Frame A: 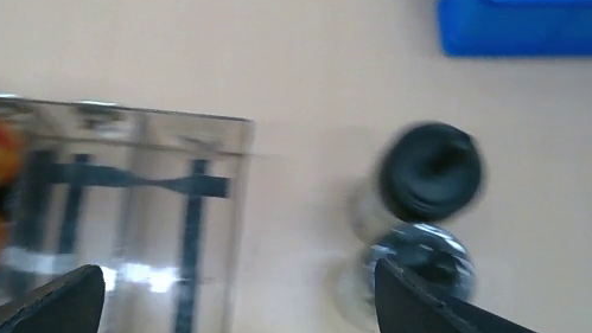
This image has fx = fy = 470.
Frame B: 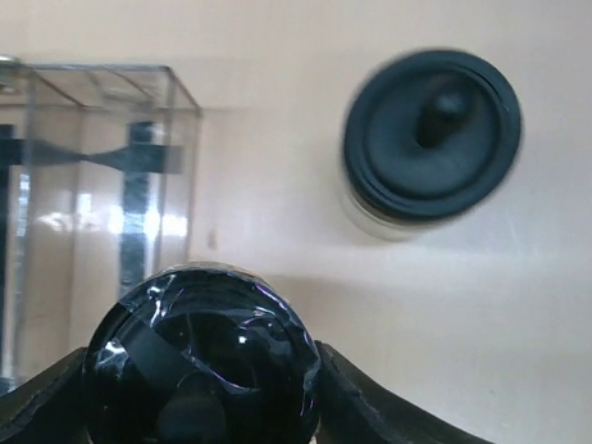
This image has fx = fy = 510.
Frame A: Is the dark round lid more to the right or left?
Right.
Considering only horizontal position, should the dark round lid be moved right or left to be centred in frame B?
Left.
